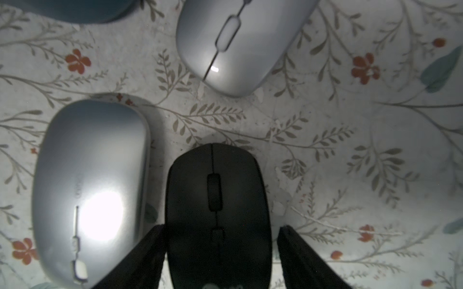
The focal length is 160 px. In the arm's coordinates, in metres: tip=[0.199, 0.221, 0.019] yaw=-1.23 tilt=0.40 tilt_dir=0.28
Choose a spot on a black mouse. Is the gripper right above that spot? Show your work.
Black mouse: pixel (217, 264)
Going straight down, the gripper lands at: (226, 234)
Offset right in the picture: about -0.005 m
Offset up in the picture: about -0.006 m
Picture right, in the arm's axes = (cos(yaw), sin(yaw)) = (cos(-1.23), sin(-1.23)) = (0.334, -0.942)
Picture up, in the arm's axes = (-sin(yaw), cos(yaw)) = (0.942, 0.334)
Move = offset right * picture right + offset up * picture up = -0.005 * (0.334, -0.942) + (-0.006) * (0.942, 0.334) = (-0.007, 0.003) m
Goal = tip + move = (0.199, 0.221) + (-0.007, 0.003) = (0.192, 0.224) m
Length of the move = sqrt((-0.007)^2 + 0.003^2) = 0.008 m
Lined up (within 0.02 m)? 0.008 < 0.02, so yes
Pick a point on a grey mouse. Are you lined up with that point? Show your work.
Grey mouse: pixel (92, 167)
Going straight down, the gripper lands at: (226, 234)
Offset right in the picture: about -0.071 m
Offset up in the picture: about 0.038 m
Picture right, in the arm's axes = (cos(yaw), sin(yaw)) = (cos(-1.23), sin(-1.23)) = (0.334, -0.942)
Picture up, in the arm's axes = (-sin(yaw), cos(yaw)) = (0.942, 0.334)
Move = offset right * picture right + offset up * picture up = -0.071 * (0.334, -0.942) + 0.038 * (0.942, 0.334) = (0.012, 0.080) m
Goal = tip + move = (0.199, 0.221) + (0.012, 0.080) = (0.211, 0.301) m
Length of the move = sqrt(0.012^2 + 0.080^2) = 0.081 m
Lined up (within 0.02 m)? 0.081 >= 0.02, so no
